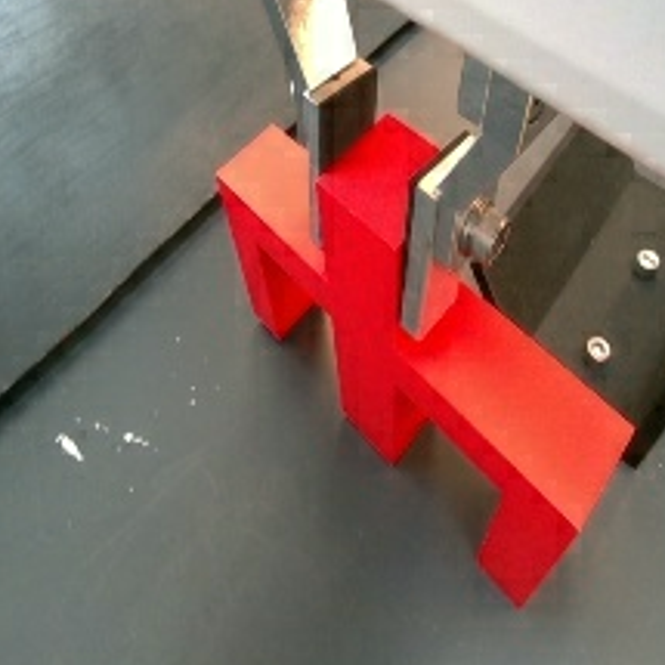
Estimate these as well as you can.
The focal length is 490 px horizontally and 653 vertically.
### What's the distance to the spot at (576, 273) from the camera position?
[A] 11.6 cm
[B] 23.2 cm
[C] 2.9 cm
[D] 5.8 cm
B

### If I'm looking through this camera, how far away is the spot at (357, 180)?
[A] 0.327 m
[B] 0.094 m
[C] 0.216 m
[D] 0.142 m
D

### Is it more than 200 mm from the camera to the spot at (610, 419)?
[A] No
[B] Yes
A

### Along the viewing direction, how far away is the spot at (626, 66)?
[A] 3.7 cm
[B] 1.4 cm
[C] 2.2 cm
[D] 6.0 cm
D

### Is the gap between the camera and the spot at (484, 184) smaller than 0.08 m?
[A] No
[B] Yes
A

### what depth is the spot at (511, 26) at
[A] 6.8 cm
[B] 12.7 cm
A

